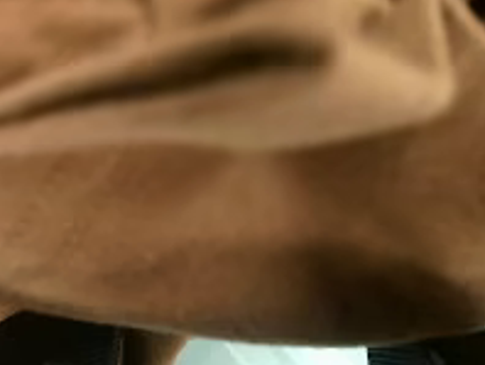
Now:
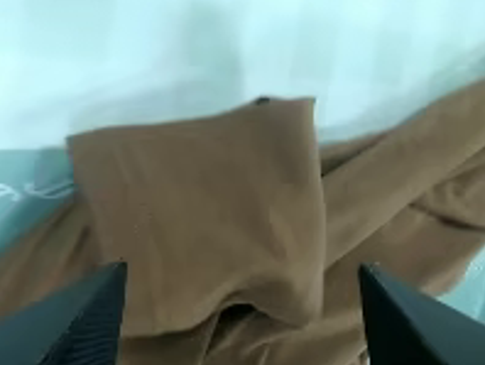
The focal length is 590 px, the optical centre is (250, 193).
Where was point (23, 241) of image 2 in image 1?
out of view
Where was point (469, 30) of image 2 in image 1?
out of view
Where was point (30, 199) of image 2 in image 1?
out of view
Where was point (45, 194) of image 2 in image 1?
out of view
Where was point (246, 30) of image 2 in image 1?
out of view
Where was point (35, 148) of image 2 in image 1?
out of view
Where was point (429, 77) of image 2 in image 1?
out of view
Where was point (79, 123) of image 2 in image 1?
out of view
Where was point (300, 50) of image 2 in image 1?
out of view
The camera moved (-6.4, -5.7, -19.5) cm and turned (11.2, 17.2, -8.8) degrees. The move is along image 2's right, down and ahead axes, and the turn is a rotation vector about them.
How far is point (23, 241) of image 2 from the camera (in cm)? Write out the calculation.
Match in image 1: out of view, so can't triangulate
Depth: about 25.6 cm
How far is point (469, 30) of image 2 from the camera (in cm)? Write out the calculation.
Match in image 1: out of view, so can't triangulate
Depth: about 46.6 cm
